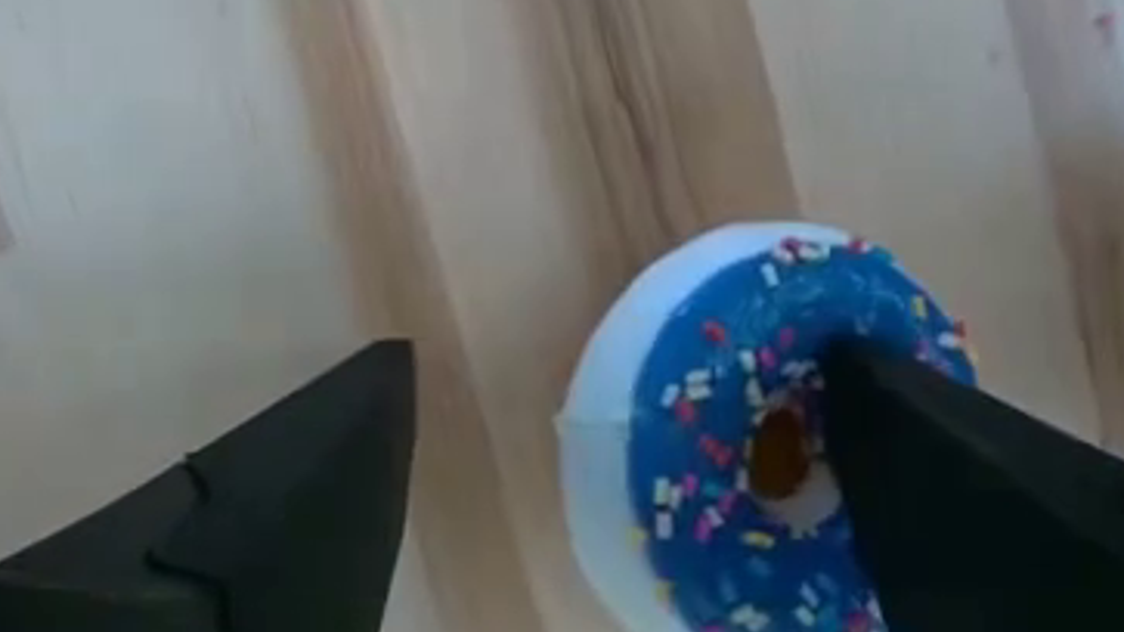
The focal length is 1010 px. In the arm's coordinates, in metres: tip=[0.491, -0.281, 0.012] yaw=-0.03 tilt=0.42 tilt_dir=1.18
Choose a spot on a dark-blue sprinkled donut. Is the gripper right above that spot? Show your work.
Dark-blue sprinkled donut: pixel (757, 460)
Where the gripper would land: (632, 391)
Gap right in the image ~ 0.010 m
Gap up in the image ~ -0.006 m
Image right, in the arm's axes = (cos(yaw), sin(yaw)) = (cos(-0.03), sin(-0.03)) = (1.000, -0.030)
Image up, in the arm's axes = (-sin(yaw), cos(yaw)) = (0.030, 1.000)
Move = gap right * image right + gap up * image up = 0.010 * (1.000, -0.030) + (-0.006) * (0.030, 1.000) = (0.010, -0.006) m
Target = tip + move = (0.491, -0.281) + (0.010, -0.006) = (0.501, -0.287) m
Distance to move = sqrt(0.010**2 + (-0.006)**2) = 0.012 m
Lined up (within 0.02 m)? 0.012 < 0.02, so yes
